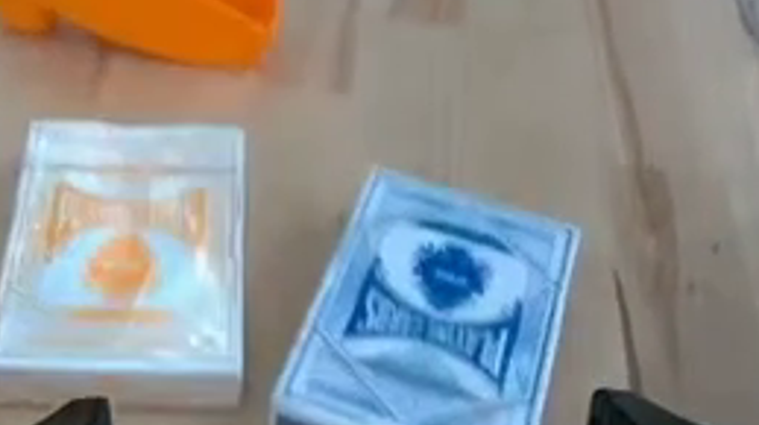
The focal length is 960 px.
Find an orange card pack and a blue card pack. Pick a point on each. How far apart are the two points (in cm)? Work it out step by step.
Orange card pack: pixel (115, 256), depth ≈ 26.7 cm
Blue card pack: pixel (432, 323), depth ≈ 25.9 cm
Gap across the image ≈ 8.8 cm
Depth gap = 26.7 - 25.9 = 0.8 cm
Total distance = √(gap across the image² + depth gap²) = √(8.8² + 0.8²) = 8.8 cm
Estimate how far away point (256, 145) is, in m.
0.32
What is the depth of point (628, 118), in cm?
34.7
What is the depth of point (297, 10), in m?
0.37
